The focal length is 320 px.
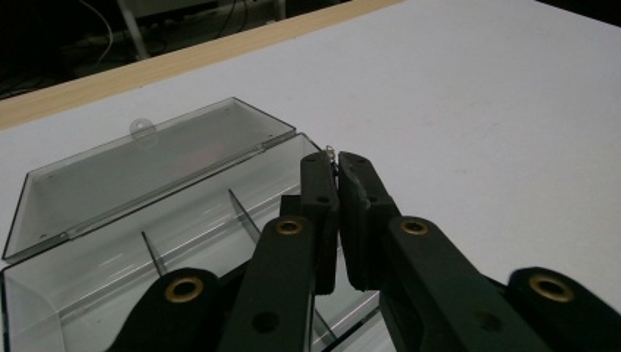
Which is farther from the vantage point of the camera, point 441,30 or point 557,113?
point 441,30

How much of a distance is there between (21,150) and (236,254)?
0.747 ft

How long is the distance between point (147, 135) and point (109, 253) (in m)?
0.119

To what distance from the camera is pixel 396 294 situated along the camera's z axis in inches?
2.90

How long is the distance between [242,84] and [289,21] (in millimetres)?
197

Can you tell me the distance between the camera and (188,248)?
214mm

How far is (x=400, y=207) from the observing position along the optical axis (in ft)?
0.788

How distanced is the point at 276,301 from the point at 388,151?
24.0 centimetres

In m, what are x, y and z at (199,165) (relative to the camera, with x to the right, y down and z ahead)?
(-0.089, -0.009, 0.256)

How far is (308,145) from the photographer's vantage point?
0.735ft

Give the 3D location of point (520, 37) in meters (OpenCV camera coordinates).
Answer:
(0.282, -0.186, 0.423)

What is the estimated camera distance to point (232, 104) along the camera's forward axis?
1.038 feet

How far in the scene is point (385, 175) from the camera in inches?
10.26

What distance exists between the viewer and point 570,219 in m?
0.231

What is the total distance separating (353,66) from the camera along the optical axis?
1.219 feet

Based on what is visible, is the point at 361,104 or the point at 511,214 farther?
the point at 361,104

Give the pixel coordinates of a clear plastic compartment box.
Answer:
(148, 220)

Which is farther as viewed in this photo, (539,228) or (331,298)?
(539,228)
